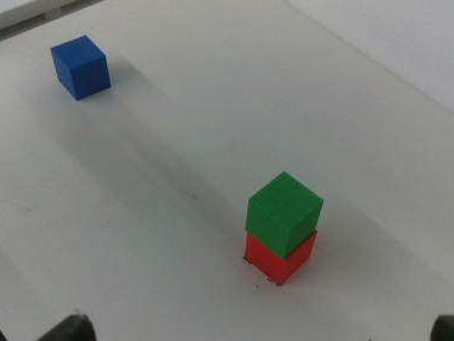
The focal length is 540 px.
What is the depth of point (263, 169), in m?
0.632
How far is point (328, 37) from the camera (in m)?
0.779
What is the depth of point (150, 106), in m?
0.681
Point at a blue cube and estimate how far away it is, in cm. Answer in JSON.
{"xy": [79, 55], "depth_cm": 65.6}
